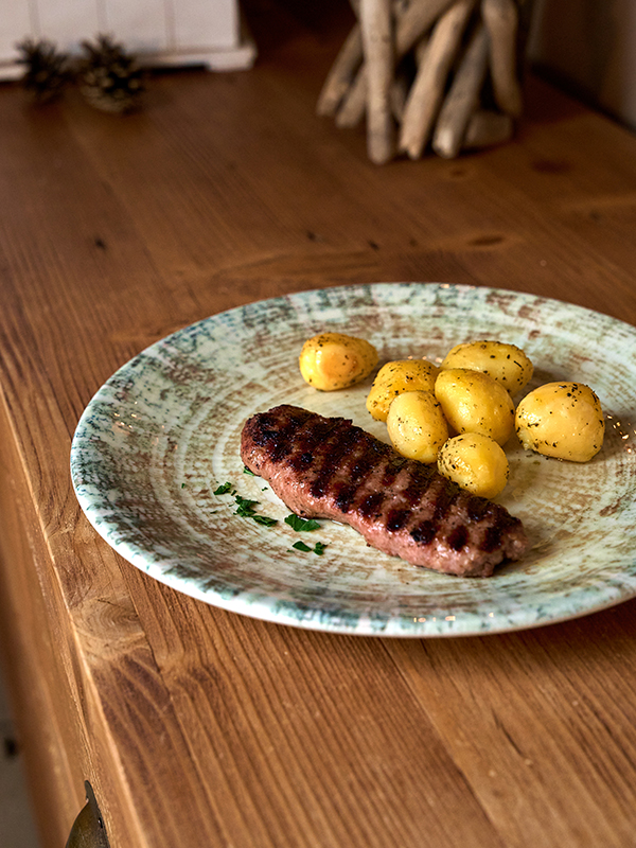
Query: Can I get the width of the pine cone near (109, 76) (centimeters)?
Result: Roughly 4.9 centimeters
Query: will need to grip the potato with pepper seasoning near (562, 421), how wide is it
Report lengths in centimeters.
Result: Roughly 3.9 centimeters
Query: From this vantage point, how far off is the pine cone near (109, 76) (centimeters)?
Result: Roughly 101.4 centimeters
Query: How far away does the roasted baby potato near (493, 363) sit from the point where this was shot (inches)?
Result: Roughly 23.4 inches
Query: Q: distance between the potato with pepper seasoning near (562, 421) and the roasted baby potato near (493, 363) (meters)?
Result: Roughly 0.054 meters
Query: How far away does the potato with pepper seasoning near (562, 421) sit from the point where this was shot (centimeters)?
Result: Roughly 55.2 centimeters
